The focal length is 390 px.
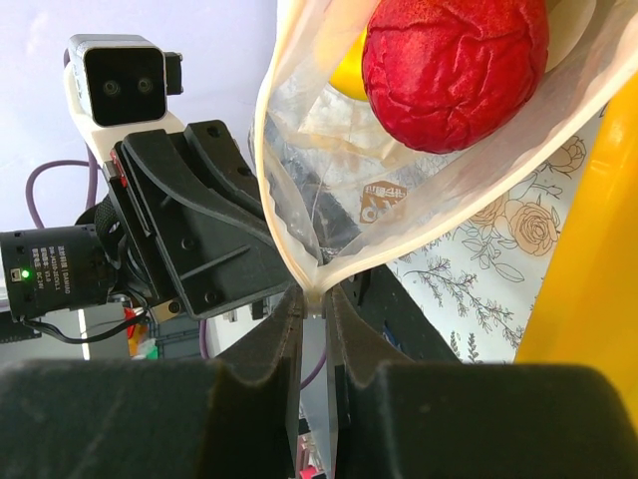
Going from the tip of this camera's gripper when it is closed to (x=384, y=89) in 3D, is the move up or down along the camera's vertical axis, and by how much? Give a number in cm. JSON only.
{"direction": "up", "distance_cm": 7.4}

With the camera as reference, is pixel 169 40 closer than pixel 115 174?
No

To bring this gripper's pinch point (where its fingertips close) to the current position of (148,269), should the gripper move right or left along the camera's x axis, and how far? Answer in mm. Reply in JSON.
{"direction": "left", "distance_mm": 88}

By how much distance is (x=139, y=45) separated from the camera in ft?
0.67

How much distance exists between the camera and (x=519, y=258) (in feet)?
0.67

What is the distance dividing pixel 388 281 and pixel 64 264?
0.25 m

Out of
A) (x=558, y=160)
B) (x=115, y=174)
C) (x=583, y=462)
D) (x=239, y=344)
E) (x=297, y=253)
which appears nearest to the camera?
(x=583, y=462)

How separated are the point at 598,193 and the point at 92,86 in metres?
0.22

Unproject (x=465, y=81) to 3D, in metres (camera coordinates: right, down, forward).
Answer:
(0.047, -0.052, 0.126)

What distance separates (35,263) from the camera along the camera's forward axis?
22.5 cm

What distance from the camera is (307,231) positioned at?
16.5 cm

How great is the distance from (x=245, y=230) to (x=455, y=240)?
14.8 cm

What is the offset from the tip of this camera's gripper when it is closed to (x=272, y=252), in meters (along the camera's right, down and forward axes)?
(-0.018, -0.015, 0.014)

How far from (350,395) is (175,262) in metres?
0.15

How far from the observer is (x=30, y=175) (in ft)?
1.97

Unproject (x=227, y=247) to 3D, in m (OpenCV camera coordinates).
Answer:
(-0.042, 0.002, 0.180)

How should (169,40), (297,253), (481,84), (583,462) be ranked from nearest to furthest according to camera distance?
(583,462)
(481,84)
(297,253)
(169,40)

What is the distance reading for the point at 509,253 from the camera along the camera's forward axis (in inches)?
8.33

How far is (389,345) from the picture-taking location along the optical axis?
89mm

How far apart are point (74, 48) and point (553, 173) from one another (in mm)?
239

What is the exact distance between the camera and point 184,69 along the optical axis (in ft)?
1.93

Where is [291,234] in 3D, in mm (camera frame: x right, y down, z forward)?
(-11, -4, 160)

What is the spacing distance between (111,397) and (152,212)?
17.3cm

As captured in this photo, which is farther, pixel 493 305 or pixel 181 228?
pixel 493 305

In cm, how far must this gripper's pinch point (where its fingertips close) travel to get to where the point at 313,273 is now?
0.8

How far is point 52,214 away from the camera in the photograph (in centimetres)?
65.2

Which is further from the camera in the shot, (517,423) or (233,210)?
(233,210)
